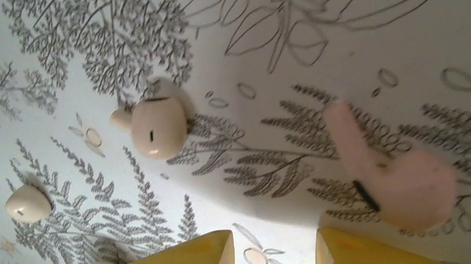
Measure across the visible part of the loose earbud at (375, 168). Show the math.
True size: about 3.1 cm
Edges: (332, 142), (450, 212)
Size in the image = sqrt((450 - 332)^2 + (212 - 142)^2) = 137 px
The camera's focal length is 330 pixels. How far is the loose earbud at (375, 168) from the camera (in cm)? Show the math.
Depth = focal length * true size / size in the image = 330 * 3.1 / 137 = 7.5 cm
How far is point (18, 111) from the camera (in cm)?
14.0
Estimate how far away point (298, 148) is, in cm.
8.5
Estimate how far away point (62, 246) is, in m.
0.17
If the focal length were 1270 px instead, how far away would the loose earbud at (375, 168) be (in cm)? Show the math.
Depth = focal length * true size / size in the image = 1270 * 3.1 / 137 = 28.7 cm
